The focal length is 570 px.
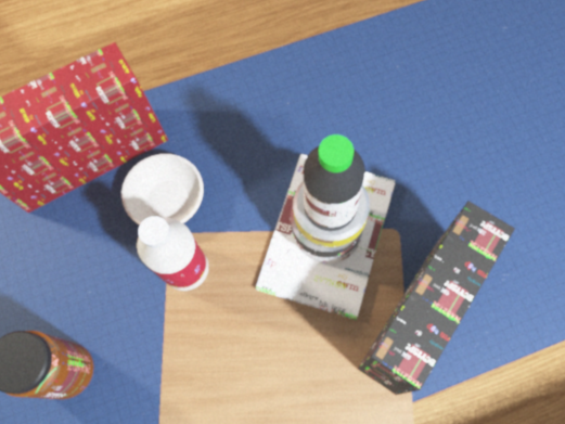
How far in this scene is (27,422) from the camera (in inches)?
26.49

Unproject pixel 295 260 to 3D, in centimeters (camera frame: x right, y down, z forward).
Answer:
(1.7, 6.2, 71.2)

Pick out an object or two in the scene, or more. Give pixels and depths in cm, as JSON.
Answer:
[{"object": "box", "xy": [436, 300], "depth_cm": 54.1}, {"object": "jar", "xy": [38, 365], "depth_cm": 56.8}, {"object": "bottle", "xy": [332, 183], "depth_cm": 51.2}]

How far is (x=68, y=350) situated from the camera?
62.6 cm

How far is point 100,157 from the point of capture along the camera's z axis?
74.2 cm

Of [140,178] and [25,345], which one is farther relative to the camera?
[140,178]

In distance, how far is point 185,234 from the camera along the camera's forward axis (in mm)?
621

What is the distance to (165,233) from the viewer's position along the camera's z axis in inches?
22.89

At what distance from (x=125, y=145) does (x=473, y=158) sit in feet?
1.520

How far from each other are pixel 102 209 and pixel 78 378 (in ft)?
0.734

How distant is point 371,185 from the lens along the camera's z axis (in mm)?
742

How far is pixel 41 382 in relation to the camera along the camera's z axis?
0.574 m

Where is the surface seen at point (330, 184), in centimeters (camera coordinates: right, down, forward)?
(4.3, -2.4, 51.3)

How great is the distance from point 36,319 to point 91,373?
0.105 metres

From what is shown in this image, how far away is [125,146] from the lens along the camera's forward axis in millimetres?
750

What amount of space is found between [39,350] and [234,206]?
29.4 centimetres
